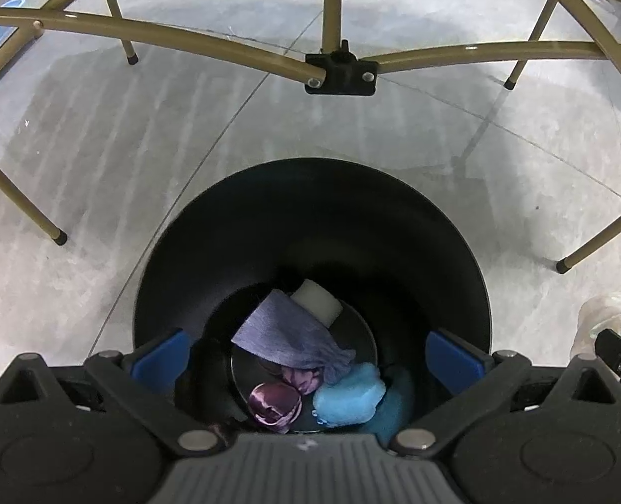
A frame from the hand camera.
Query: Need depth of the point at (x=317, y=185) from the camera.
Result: About 26.4 cm.
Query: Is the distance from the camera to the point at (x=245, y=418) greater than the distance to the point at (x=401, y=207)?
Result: Yes.
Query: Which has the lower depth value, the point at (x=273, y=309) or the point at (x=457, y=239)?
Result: The point at (x=457, y=239).
